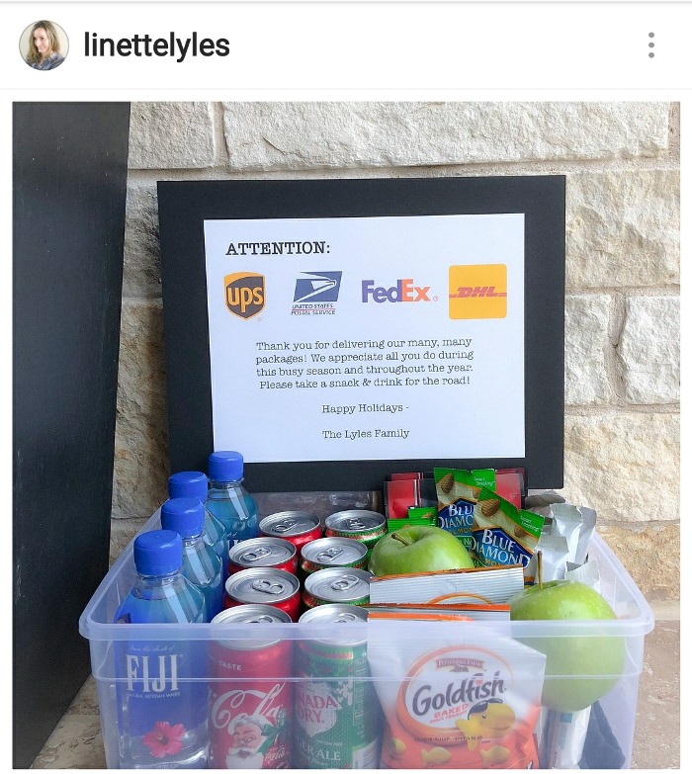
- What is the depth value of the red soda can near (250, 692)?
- 0.789 m
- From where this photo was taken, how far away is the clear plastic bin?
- 0.786 m
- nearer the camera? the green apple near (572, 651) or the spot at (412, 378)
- the green apple near (572, 651)
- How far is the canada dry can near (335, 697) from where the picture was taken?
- 0.784 m
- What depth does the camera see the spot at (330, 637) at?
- 0.784 m
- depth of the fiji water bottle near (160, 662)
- 0.793 m
